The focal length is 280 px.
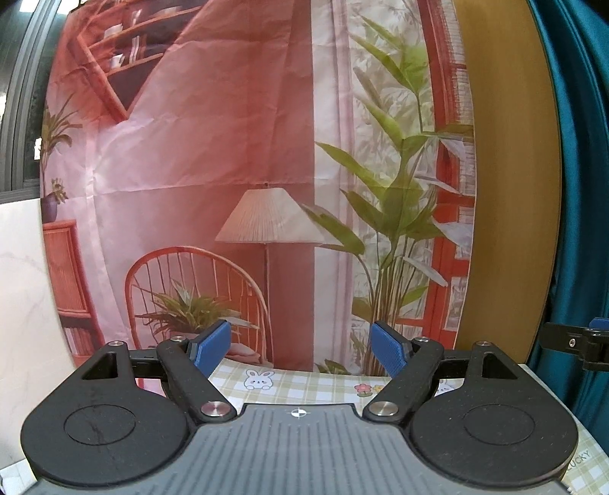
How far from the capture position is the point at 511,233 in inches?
22.29

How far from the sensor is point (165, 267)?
668 mm

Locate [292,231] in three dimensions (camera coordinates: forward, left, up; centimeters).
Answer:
(59.8, 1.5, 4.9)

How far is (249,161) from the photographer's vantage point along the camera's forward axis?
0.565 metres

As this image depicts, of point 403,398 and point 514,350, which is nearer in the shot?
point 403,398

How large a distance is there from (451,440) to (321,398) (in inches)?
22.19

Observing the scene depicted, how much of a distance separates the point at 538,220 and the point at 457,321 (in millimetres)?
349

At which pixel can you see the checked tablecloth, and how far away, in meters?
(305,385), 0.590 meters

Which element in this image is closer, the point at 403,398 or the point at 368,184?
the point at 403,398

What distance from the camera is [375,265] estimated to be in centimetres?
60.0

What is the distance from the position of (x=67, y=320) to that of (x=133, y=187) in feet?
1.955

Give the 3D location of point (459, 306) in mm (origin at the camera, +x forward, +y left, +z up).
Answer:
(579, -369, -120)

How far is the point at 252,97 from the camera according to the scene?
1.738 feet

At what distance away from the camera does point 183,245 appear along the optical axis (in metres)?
0.636

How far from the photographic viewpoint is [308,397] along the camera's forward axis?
545 mm

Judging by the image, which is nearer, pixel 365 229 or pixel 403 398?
pixel 403 398

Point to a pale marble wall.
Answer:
[23, 305]

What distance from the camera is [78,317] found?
73.5cm

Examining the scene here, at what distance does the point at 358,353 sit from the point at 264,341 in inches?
9.39

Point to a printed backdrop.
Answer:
(236, 190)
